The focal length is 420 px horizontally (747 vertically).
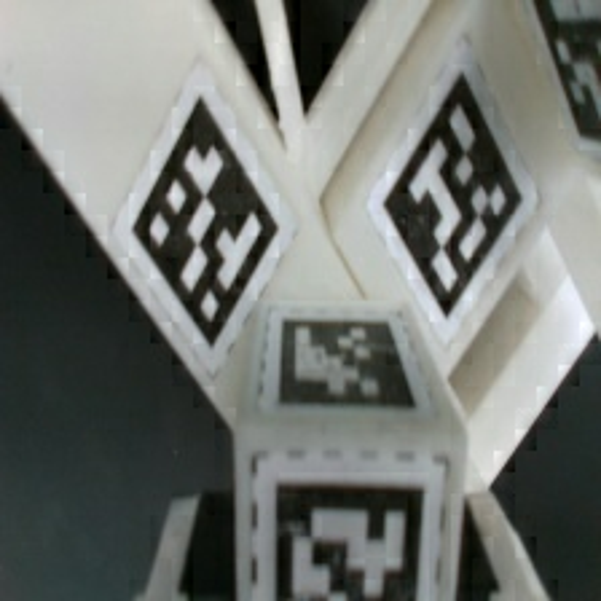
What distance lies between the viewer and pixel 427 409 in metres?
0.059

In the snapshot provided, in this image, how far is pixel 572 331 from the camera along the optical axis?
17.4cm

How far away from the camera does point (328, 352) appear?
6.7 cm

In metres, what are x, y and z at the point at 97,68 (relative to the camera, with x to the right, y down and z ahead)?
(-0.037, -0.023, 0.076)

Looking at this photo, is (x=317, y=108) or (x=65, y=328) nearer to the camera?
(x=317, y=108)

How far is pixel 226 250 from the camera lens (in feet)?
0.275

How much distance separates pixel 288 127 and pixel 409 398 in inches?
1.71

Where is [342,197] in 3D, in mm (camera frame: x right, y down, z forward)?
(8, -11, 86)

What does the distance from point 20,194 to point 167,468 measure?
0.295 ft

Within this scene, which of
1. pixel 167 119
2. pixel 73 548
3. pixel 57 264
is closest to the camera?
pixel 167 119

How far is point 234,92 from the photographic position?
0.079 meters

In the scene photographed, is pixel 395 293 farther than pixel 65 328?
No

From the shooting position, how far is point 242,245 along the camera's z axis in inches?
3.30

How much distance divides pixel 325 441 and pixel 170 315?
0.042 metres

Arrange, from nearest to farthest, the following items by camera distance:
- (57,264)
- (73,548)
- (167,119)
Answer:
(167,119)
(57,264)
(73,548)

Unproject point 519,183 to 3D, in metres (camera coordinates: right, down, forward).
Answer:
(0.043, -0.013, 0.085)

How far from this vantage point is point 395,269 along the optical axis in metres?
0.087

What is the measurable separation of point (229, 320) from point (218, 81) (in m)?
0.026

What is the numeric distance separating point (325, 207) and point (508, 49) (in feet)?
0.126

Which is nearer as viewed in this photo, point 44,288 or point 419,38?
point 419,38

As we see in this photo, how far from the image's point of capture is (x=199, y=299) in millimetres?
85

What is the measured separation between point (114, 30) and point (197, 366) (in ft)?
0.126

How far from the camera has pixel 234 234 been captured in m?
0.083
